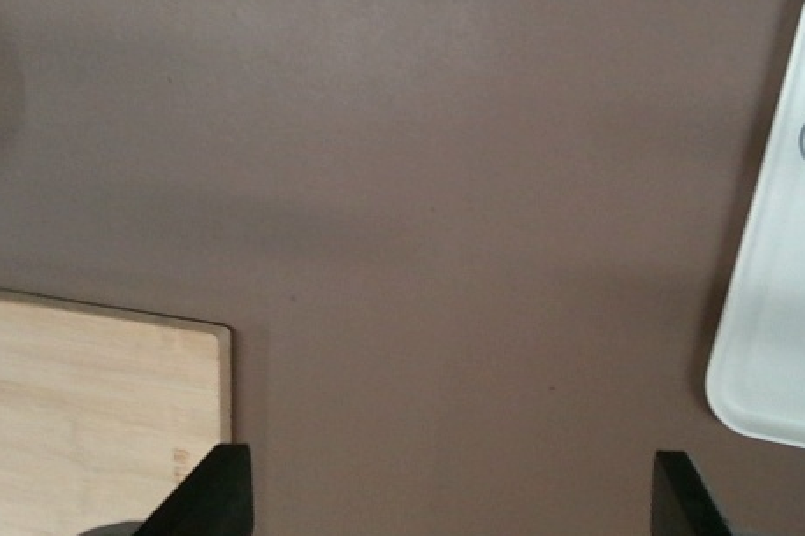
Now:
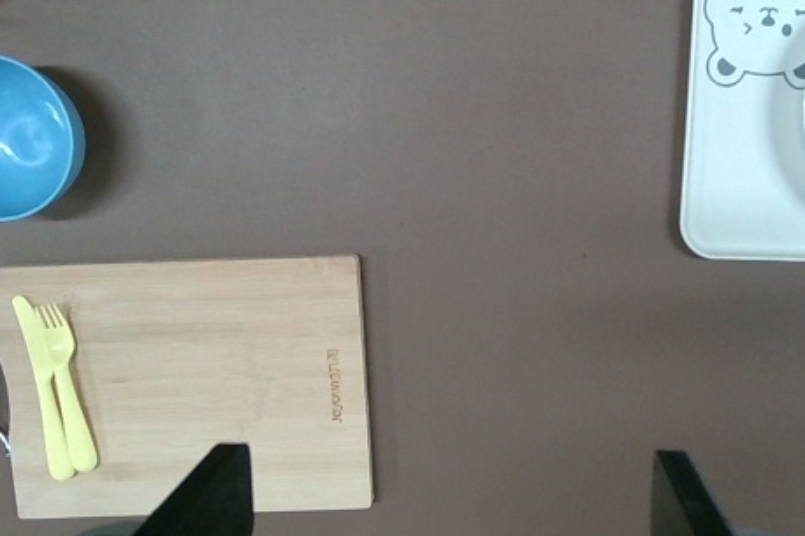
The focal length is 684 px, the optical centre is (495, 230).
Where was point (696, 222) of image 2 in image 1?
[735, 372]
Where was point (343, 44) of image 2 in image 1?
[227, 20]
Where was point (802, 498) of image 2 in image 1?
out of view
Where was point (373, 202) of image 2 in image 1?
[254, 261]
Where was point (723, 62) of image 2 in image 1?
out of view
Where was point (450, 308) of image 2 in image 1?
[349, 424]
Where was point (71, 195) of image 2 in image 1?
out of view
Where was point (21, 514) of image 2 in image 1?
out of view
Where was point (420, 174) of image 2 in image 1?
[324, 232]
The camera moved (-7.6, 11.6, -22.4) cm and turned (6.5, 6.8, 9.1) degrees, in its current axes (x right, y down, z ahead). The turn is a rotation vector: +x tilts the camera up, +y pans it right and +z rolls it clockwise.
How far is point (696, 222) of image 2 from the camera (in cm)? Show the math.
In image 1: (735, 372)
Lens distortion: small
Corrected for the turn = (735, 372) rotated by (-6.5, -6.8, -9.1) degrees = (678, 415)
Disparity in y = 415 - 222 = 193 px
Pixels from centre = 415 - 230 = 185 px
Depth = (focal length × move down - pixels from centre × move ahead) / disparity = (684 × 11.6 - 185 × (-22.4)) / 193 = (7934.4 - (-4144)) / 193 = 12078.4 / 193 = 62.6 cm
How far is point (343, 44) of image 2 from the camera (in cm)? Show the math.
In image 1: (227, 20)
Lens distortion: small
Corrected for the turn = (227, 20) rotated by (-6.5, -6.8, -9.1) degrees = (111, 145)
Disparity in x = 111 - 343 = -232 px
Pixels from centre = 111 - 495 = -384 px
Depth = (focal length × move right - pixels from centre × move ahead) / disparity = (684 × (-7.6) - (-384) × (-22.4)) / (-232) = (-5198.4 - 8601.6) / (-232) = -13800 / (-232) = 59.5 cm
